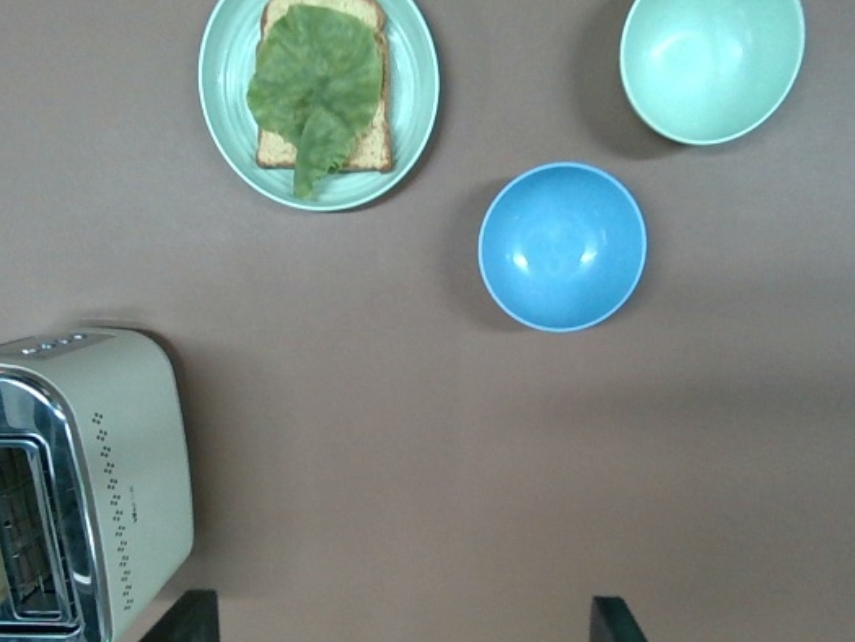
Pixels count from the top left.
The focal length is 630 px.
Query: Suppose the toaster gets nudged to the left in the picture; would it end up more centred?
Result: No.
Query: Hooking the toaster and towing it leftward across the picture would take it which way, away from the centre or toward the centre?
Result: Away from the centre.
